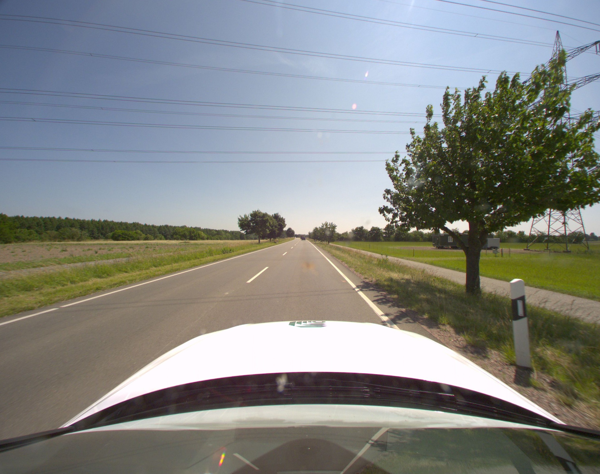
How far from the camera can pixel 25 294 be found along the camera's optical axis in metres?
6.30

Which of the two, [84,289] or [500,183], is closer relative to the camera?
[500,183]

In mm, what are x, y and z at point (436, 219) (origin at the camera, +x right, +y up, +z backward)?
(3760, 469, -6389)

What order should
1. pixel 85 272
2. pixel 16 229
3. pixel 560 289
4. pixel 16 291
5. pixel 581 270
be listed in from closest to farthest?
pixel 16 291 → pixel 85 272 → pixel 560 289 → pixel 581 270 → pixel 16 229

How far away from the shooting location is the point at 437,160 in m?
5.48

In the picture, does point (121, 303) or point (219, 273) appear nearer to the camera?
point (121, 303)

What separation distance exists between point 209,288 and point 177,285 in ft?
4.72

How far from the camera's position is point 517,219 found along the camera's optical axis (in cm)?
681

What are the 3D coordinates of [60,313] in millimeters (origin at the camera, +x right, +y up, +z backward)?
(-5052, -1592, -4658)

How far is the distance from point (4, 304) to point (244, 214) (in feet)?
132

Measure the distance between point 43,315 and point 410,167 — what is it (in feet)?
31.2

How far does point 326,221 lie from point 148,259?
44.0 metres

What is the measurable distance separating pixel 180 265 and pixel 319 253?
1214cm

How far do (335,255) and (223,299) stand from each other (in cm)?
1362

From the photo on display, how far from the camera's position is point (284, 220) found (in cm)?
7552

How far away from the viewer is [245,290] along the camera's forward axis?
6566mm

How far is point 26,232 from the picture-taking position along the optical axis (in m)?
73.9

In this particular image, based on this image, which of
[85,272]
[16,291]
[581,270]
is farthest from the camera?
[581,270]

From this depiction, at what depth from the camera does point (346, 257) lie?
16.3m

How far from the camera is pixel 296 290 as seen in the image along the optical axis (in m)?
6.56

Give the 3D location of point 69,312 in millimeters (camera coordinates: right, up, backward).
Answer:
(-5022, -1615, -4812)

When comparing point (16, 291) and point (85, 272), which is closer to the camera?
point (16, 291)

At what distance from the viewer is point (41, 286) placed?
22.2ft
